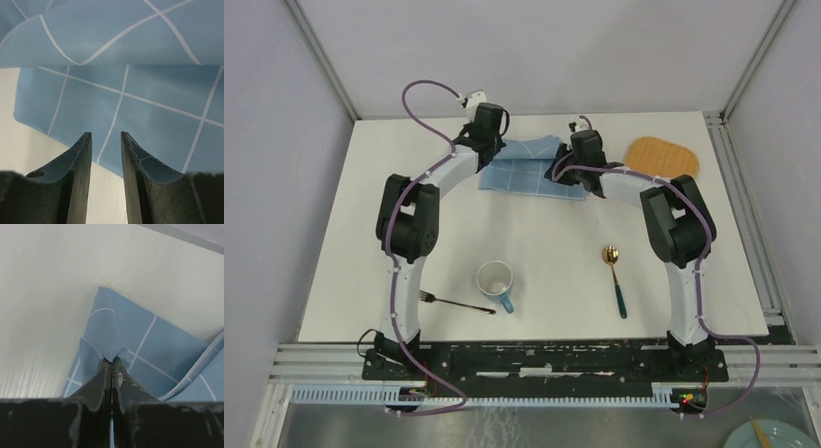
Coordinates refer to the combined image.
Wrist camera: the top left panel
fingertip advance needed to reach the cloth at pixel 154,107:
46 mm.
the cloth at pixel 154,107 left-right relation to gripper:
Right.
